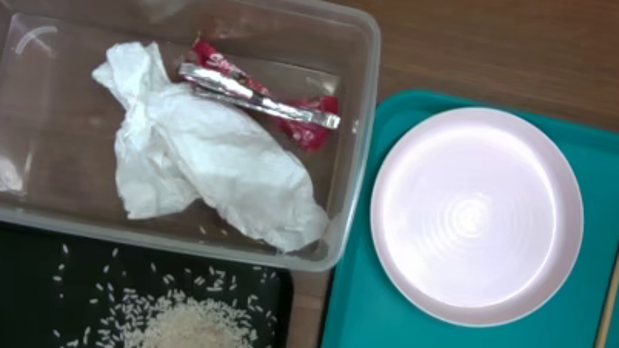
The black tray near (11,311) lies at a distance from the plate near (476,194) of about 0.405m.
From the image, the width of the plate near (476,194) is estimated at 0.187m.
